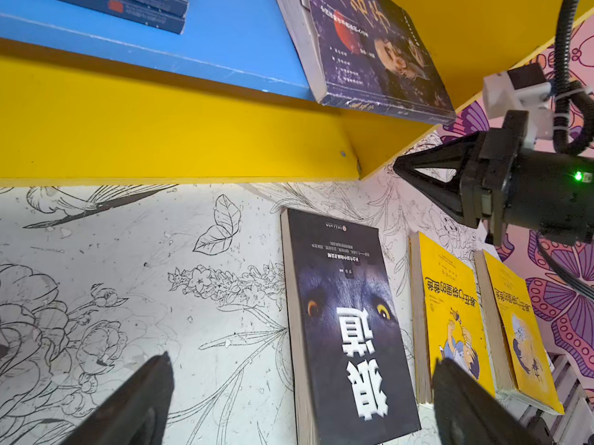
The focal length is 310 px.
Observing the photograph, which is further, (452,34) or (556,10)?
(452,34)

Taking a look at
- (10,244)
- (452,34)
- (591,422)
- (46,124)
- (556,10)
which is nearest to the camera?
(10,244)

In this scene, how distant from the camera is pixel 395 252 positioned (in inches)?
17.73

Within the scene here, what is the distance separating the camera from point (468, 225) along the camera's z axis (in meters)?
0.263

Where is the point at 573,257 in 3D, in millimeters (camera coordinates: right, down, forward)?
(513, 59, 582)

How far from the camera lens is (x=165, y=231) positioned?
27.9 cm

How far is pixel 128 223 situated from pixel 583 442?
2.403 feet

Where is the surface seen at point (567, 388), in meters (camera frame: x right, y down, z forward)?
(0.472, 0.268, 0.564)

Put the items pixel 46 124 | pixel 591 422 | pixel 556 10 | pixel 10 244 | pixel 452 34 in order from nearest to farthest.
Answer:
pixel 10 244
pixel 46 124
pixel 556 10
pixel 452 34
pixel 591 422

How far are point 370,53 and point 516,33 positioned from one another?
159 millimetres

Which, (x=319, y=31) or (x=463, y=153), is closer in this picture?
(x=319, y=31)

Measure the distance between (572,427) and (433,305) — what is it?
346 millimetres

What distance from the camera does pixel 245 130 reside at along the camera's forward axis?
0.360 meters

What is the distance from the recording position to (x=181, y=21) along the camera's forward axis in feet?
0.552

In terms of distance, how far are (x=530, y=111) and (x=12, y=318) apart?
0.412 meters

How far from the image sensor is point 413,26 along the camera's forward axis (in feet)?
1.205

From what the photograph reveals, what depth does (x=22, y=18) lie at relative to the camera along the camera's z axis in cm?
13.0

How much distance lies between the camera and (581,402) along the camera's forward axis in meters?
0.571

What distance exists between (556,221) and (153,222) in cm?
31.3

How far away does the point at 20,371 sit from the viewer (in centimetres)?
20.0

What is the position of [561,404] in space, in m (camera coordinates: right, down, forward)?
(0.434, 0.277, 0.532)

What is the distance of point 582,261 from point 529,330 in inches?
6.55

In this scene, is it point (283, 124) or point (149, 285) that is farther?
point (283, 124)
